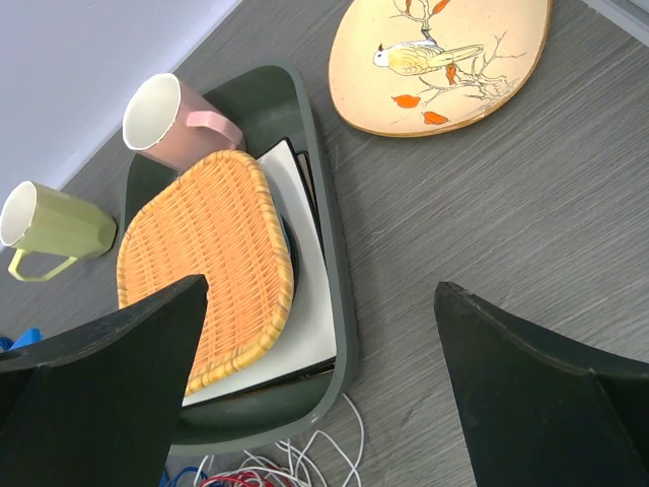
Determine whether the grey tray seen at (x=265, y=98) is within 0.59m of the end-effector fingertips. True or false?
true
